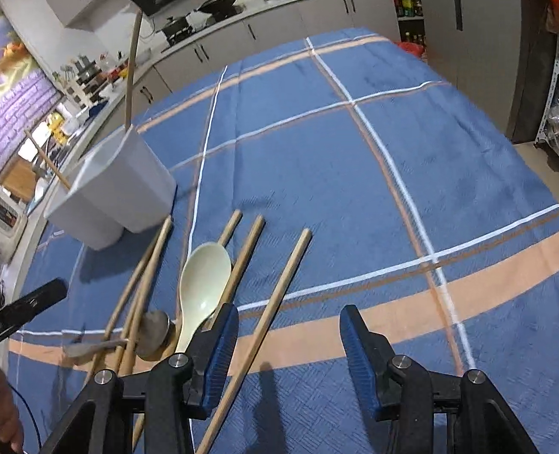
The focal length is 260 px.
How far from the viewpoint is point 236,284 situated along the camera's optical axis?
18.5 centimetres

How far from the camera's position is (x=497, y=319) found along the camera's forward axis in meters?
0.108

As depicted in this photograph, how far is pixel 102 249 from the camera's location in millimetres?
282

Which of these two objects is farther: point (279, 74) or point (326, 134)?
point (279, 74)

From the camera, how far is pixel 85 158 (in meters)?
0.241

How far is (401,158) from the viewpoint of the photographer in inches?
7.79

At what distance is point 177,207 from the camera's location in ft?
0.867

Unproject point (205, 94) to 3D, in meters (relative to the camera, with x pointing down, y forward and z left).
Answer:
(-0.246, 0.431, 0.137)

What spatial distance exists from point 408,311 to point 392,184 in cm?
9.8

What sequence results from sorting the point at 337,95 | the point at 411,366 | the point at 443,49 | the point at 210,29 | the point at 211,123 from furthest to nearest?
the point at 210,29 > the point at 443,49 > the point at 211,123 > the point at 337,95 > the point at 411,366

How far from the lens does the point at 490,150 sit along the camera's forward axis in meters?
0.168

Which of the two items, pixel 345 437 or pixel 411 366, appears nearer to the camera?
pixel 411 366

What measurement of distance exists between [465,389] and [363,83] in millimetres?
326

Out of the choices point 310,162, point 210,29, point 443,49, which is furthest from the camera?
point 210,29

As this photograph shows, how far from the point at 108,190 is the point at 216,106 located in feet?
0.787

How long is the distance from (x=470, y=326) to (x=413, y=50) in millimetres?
2185

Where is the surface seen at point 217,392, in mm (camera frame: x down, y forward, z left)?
(54, 73, 21)

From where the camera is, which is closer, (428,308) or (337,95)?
(428,308)

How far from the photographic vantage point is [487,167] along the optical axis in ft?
0.532

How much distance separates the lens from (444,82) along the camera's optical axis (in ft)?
0.779

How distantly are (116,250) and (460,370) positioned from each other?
341 millimetres

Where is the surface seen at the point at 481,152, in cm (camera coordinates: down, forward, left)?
(-6.7, 17.1, -17.2)

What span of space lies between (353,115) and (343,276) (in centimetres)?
17.7
